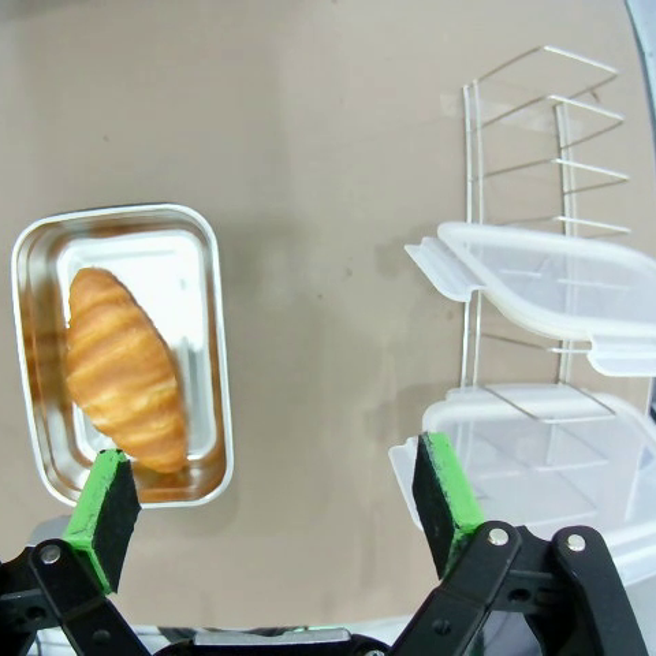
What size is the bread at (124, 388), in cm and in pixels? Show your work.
Physical size ~ 13.5 cm
Opposite edges: (94, 268), (143, 465)
Size in pixels = sqrt((143 - 94)**2 + (465 - 268)**2) = 203 px
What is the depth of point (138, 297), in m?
0.33
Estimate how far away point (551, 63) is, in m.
0.32
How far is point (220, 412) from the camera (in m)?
0.34
